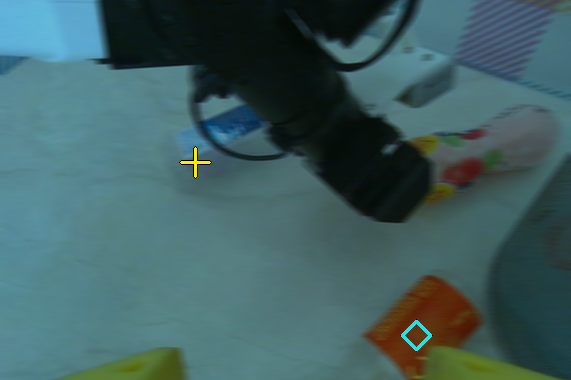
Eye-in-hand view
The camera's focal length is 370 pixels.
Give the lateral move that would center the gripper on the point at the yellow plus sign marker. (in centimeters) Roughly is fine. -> 11 left
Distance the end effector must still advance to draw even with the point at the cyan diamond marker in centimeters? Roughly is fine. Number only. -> 14
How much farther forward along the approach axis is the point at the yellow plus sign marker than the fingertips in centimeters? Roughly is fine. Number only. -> 31
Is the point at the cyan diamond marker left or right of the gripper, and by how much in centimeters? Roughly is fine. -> 9 right
